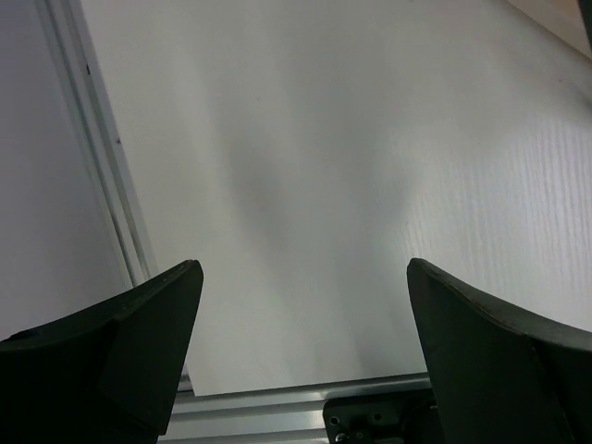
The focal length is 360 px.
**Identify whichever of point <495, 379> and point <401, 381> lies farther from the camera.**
point <401, 381>

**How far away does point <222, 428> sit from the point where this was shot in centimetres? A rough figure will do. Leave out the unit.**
36

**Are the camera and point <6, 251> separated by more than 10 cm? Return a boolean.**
True

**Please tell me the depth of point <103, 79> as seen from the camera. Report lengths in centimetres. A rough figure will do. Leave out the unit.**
32

